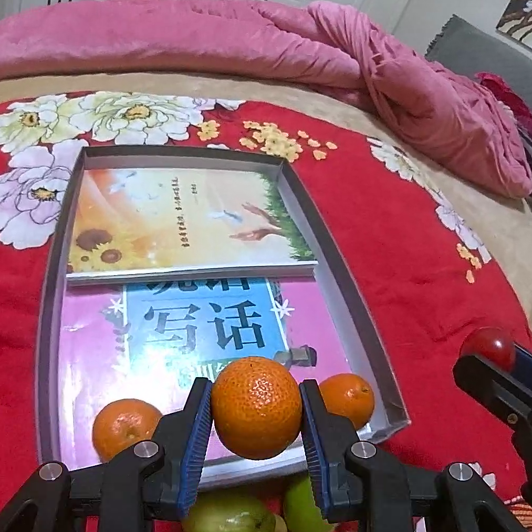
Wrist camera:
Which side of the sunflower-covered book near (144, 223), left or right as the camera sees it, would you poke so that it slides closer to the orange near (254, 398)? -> left
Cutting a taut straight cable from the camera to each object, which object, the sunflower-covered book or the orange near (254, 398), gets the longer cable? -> the sunflower-covered book
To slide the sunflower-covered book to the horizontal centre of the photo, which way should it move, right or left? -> right
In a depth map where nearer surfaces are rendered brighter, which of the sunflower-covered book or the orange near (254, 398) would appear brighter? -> the orange
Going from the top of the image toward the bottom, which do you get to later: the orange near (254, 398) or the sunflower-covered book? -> the orange
